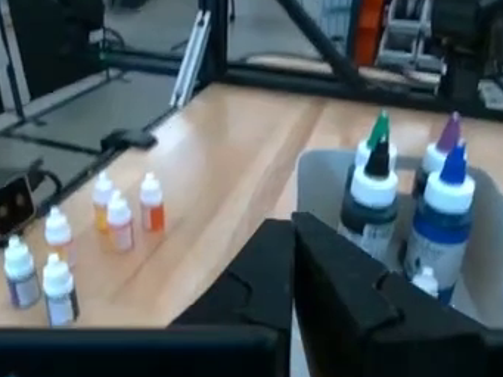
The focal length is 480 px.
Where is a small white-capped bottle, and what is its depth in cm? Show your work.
Pixel: (16, 256)
Edge pixels: (12, 236), (28, 307)
Size in pixels = sqrt((28 - 12)^2 + (307 - 236)^2) = 73 px
Physical size: about 5.0 cm
Distance = focal length * physical size / size in pixels = 480 * 5.0 / 73 = 32.9 cm
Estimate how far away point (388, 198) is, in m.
0.288
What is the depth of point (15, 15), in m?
2.534
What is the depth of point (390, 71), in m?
0.771
